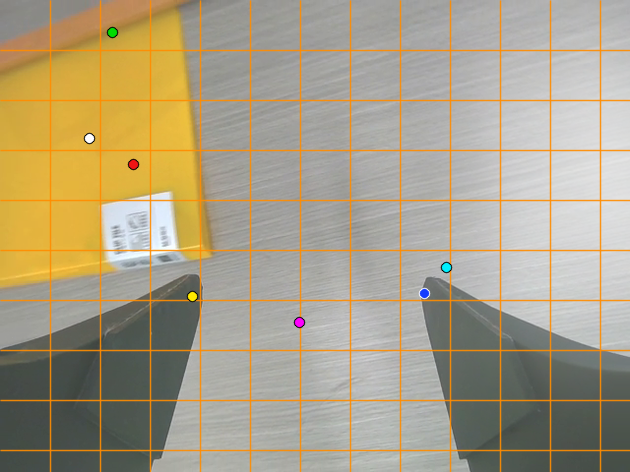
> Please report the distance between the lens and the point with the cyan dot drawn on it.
About 12.3 inches
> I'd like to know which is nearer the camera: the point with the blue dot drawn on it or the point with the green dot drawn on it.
The point with the blue dot drawn on it
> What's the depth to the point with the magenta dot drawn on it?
About 13.2 inches
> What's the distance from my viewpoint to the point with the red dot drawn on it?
About 13.7 inches
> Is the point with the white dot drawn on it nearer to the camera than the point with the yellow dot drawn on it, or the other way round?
The point with the yellow dot drawn on it
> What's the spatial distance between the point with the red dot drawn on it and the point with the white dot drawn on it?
About 2.2 inches
